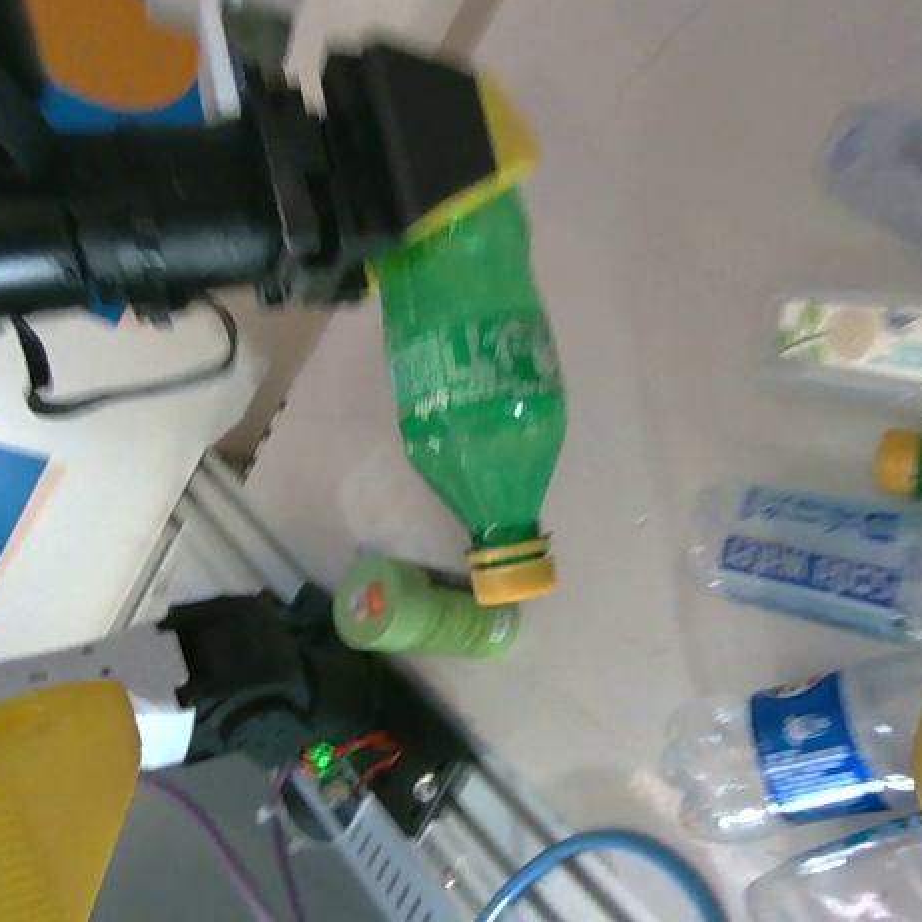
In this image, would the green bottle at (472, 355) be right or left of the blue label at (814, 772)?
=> left
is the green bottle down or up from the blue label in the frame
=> up
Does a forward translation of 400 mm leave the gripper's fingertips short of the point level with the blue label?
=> no
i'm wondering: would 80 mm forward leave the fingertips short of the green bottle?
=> yes
